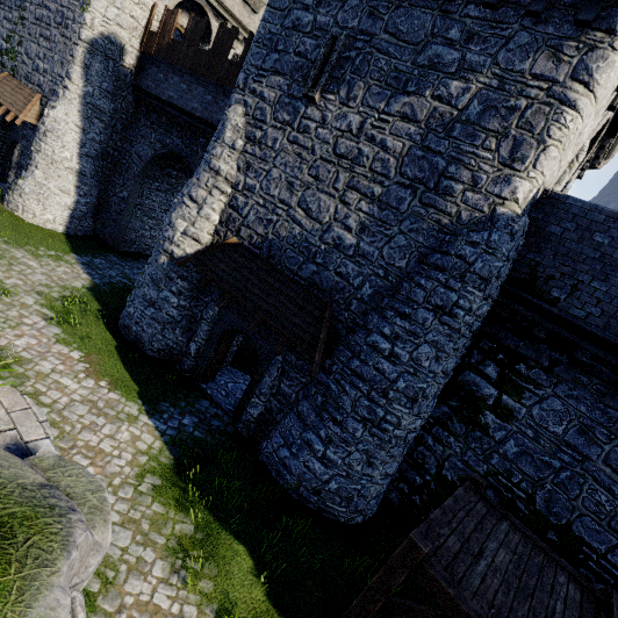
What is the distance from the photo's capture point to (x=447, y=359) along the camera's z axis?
9406 millimetres

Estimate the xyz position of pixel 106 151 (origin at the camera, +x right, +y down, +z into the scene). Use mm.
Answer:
(-11211, -8642, 20158)

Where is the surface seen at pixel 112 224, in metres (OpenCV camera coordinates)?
(-11.48, -4.86, 21.13)

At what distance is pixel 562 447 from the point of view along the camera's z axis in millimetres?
9461

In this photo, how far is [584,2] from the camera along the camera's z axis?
27.0 ft

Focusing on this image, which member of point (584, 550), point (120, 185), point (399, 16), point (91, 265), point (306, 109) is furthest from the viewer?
point (120, 185)

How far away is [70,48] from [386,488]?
76.7 feet

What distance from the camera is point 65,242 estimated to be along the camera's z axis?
18604 millimetres

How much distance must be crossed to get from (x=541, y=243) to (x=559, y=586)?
7.47 meters

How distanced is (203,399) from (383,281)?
290 inches

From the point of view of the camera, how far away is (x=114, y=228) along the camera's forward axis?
21.0 metres

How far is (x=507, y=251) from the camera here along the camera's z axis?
29.1 ft

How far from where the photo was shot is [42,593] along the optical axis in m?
1.53

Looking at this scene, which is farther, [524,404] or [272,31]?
[272,31]

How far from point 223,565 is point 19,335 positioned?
30.1 ft

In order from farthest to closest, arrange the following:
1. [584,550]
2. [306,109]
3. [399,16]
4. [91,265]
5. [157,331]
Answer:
[91,265] > [157,331] > [306,109] > [399,16] > [584,550]

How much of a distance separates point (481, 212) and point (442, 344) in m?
3.25

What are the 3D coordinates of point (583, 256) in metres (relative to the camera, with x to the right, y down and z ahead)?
(6.46, -1.23, 9.23)

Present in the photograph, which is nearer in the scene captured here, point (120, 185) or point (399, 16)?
point (399, 16)

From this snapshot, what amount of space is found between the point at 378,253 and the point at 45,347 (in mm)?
10410

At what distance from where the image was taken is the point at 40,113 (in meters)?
18.7

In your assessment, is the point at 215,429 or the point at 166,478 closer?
the point at 166,478

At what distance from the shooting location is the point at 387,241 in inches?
399
